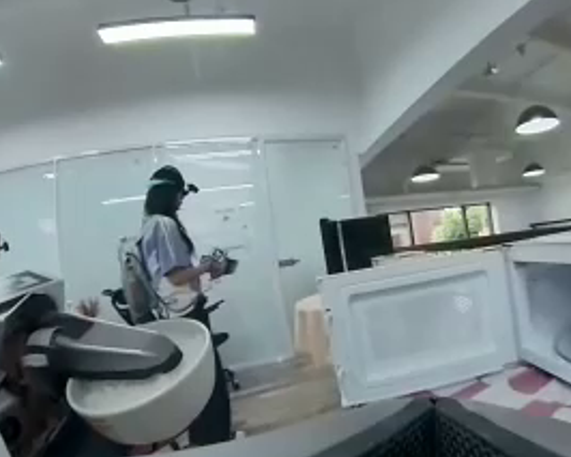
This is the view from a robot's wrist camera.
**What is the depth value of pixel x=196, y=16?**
Pixel x=196, y=16 sits about 2.426 meters away.

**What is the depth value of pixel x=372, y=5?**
Pixel x=372, y=5 sits about 2.944 meters away.

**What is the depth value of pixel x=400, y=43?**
Pixel x=400, y=43 sits about 2.496 meters away.

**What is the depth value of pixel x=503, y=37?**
Pixel x=503, y=37 sits about 1.390 meters away.

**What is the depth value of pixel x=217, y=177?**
Pixel x=217, y=177 sits about 3.696 meters away.

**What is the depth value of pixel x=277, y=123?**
Pixel x=277, y=123 sits about 3.673 meters away.

